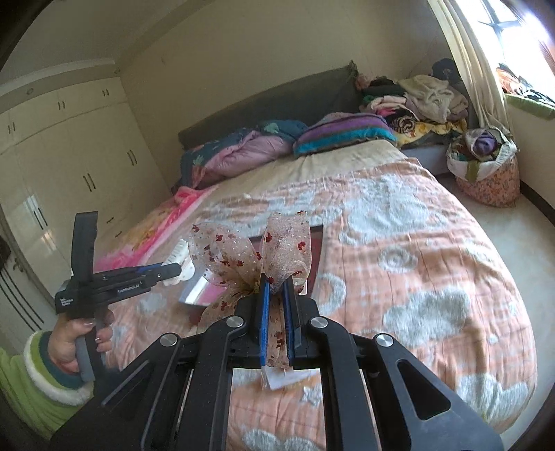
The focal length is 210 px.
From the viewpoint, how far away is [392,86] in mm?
1325

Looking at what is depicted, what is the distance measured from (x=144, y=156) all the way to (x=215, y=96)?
4.487ft

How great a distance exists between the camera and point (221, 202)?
1.042 m

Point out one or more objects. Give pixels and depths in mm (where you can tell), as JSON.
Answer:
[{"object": "box", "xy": [204, 291], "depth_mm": 483}, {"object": "fabric basket", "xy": [482, 166]}, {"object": "clear packet", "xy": [288, 378]}, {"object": "wardrobe", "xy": [69, 173]}]

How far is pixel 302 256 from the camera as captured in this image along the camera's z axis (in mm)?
130

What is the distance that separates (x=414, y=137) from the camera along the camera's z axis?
1219mm

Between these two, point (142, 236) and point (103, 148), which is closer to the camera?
point (142, 236)

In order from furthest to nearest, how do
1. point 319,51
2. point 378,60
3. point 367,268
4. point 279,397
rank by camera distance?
point 319,51 → point 378,60 → point 367,268 → point 279,397

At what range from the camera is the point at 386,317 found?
0.264m

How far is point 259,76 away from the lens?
1.926 meters

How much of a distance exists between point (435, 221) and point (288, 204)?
1.579ft

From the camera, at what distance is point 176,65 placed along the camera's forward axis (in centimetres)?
193.5

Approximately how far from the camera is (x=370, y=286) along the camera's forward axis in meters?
0.323

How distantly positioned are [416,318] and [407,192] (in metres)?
0.403

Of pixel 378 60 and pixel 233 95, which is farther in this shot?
pixel 233 95

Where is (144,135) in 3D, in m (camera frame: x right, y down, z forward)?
(-1.959, -1.361, 2.527)

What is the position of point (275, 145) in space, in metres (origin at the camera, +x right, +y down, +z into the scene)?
(-0.003, -0.564, 1.403)

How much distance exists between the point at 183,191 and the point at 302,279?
157.5 cm
